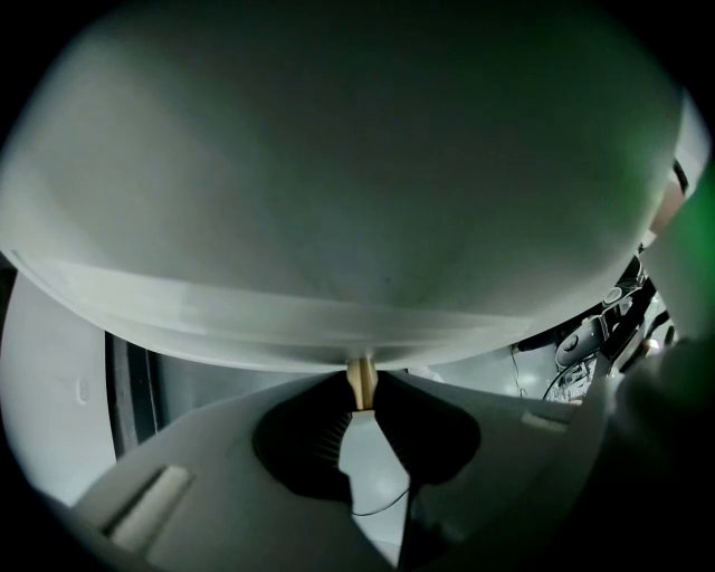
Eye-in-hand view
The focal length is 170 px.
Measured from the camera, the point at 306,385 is seven centimetres away.
